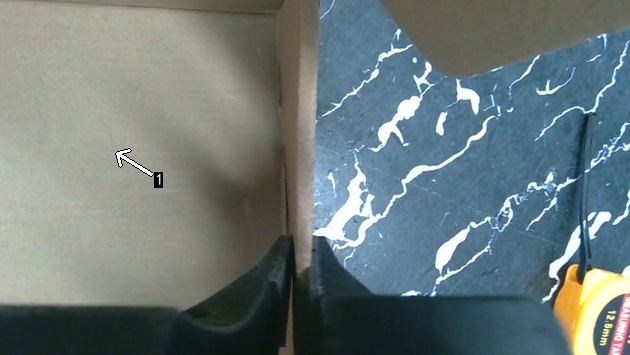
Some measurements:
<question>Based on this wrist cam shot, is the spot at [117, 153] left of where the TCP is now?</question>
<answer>yes</answer>
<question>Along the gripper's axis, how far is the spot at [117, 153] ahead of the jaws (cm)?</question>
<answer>about 3.1 cm</answer>
